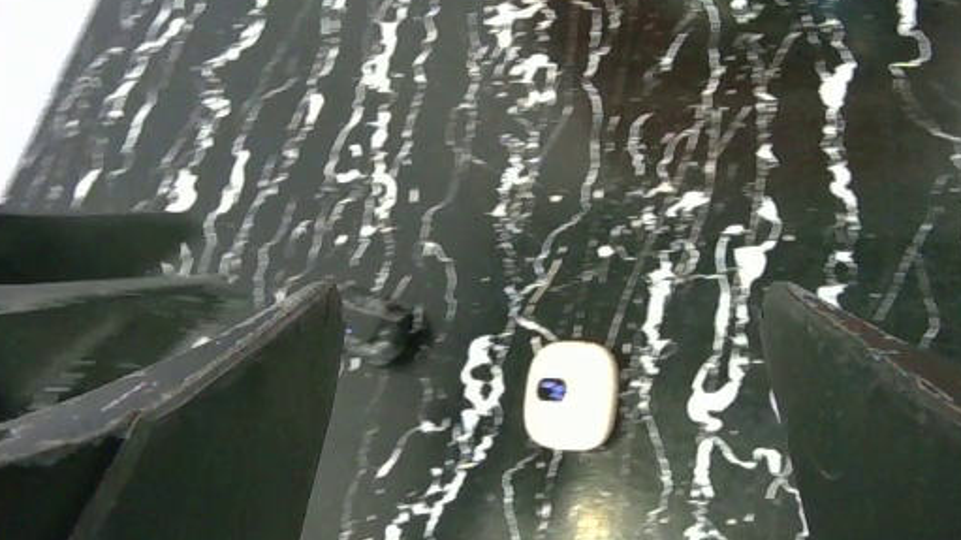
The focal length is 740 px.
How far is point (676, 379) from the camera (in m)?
0.37
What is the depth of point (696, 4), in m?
0.46
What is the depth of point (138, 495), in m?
0.08
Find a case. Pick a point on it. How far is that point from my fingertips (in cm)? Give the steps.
Where the fingertips would meet: pixel (545, 301), depth ≈ 14.9 cm
Case: pixel (570, 396), depth ≈ 36.5 cm
Forward = object depth − fingertip depth = 36.5 − 14.9 = 21.6 cm
Right of the fingertips ≈ 1.0 cm
Down from the fingertips ≈ 7.5 cm
Distance = √(forward² + right² + down²) = √(21.6² + 1.0² + 7.5²) = 22.9 cm
